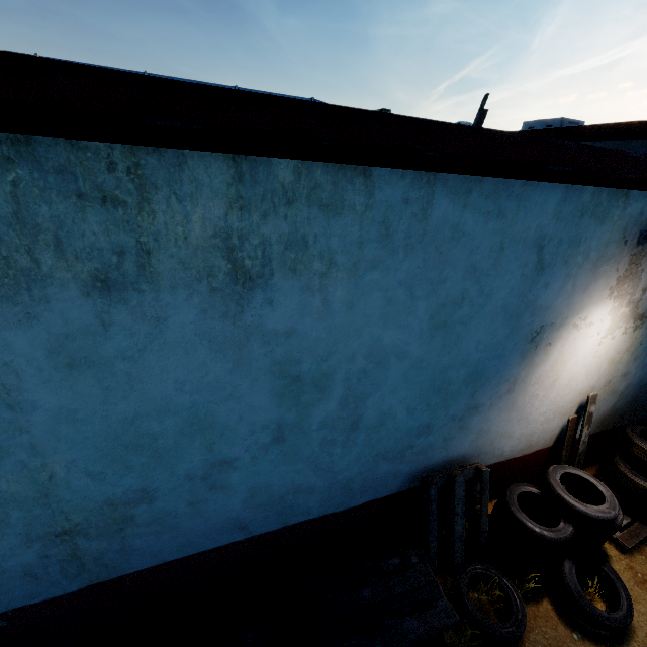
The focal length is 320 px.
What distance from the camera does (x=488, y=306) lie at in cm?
278

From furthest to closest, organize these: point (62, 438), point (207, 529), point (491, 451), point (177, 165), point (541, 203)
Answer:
1. point (491, 451)
2. point (207, 529)
3. point (541, 203)
4. point (62, 438)
5. point (177, 165)

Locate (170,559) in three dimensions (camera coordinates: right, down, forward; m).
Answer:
(-1.31, 2.02, 2.77)

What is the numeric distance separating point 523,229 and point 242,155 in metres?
2.17

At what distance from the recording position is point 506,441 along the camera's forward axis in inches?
153

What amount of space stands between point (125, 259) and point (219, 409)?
116cm

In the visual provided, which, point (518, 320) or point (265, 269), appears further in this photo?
point (518, 320)

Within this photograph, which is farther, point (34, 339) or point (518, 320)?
point (518, 320)

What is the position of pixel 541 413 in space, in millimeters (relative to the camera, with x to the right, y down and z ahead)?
(2619, 1088, 3889)

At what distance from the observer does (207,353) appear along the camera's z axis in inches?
81.7

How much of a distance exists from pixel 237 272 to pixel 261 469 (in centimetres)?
170

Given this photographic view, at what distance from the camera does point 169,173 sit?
1594mm

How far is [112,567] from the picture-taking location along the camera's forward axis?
8.48 ft

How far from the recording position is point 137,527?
2.50 meters

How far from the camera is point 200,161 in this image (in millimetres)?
1617

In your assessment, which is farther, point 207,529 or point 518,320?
point 518,320

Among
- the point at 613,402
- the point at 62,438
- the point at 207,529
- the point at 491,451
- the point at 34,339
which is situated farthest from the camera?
the point at 613,402

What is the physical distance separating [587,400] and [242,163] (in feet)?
15.4

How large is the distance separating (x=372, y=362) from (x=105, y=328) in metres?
1.81

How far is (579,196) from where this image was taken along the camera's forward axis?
259 centimetres

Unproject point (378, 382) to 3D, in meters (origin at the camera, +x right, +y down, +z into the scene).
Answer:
(0.46, 0.50, 2.72)

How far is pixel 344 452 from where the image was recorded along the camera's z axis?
9.68 ft

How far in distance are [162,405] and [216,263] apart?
1.03 meters
